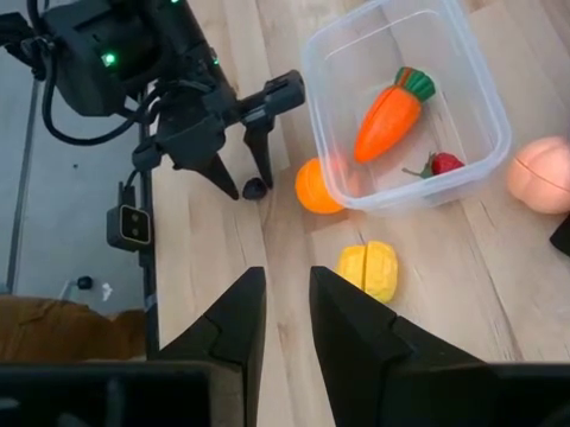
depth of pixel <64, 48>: 26.3 cm.
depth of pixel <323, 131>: 31.3 cm.
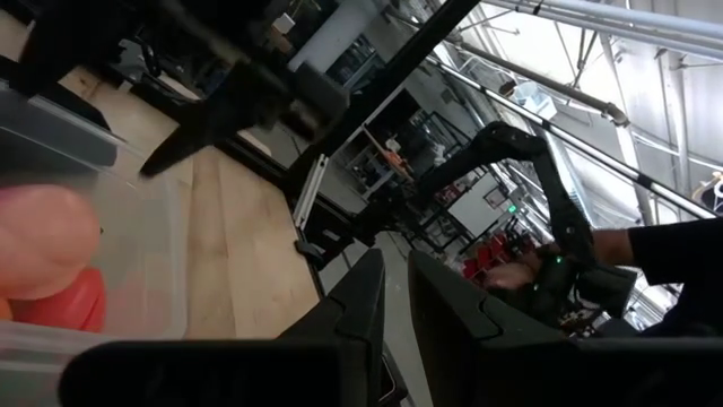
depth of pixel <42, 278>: 18.6 cm.
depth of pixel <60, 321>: 19.3 cm.
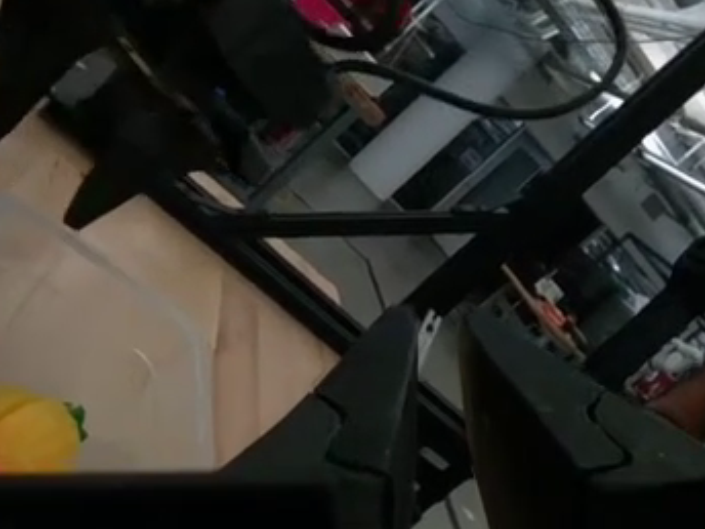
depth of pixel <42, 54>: 27.3 cm.
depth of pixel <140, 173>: 32.3 cm.
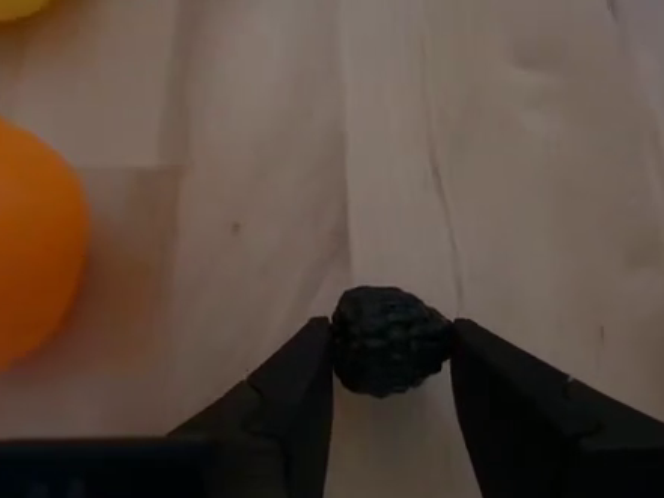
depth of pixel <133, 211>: 13.1 cm.
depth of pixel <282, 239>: 13.1 cm.
